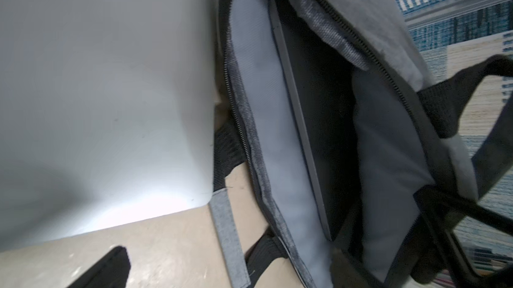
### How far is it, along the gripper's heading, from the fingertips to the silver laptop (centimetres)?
around 5.8 centimetres

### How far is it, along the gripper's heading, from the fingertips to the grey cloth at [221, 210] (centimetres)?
around 7.8 centimetres

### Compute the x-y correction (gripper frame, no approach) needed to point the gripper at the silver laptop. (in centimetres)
left 8.3 centimetres, up 8.1 centimetres

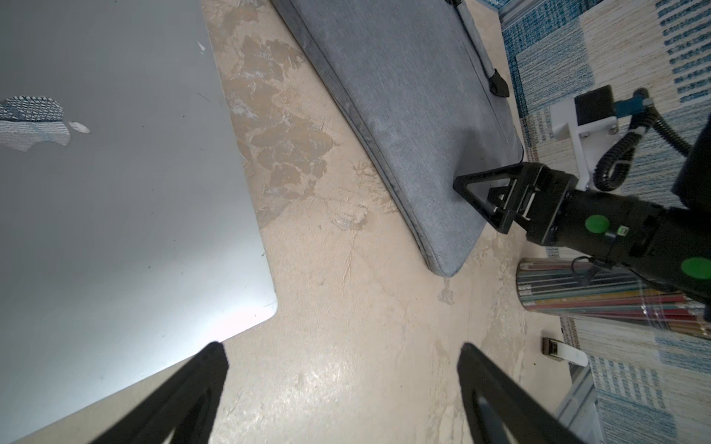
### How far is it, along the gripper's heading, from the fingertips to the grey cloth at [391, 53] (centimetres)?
around 24.4 centimetres

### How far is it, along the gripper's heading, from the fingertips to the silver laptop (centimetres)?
around 6.0 centimetres

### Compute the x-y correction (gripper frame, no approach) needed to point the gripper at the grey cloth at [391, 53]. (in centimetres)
right 4.6 centimetres, up 11.4 centimetres

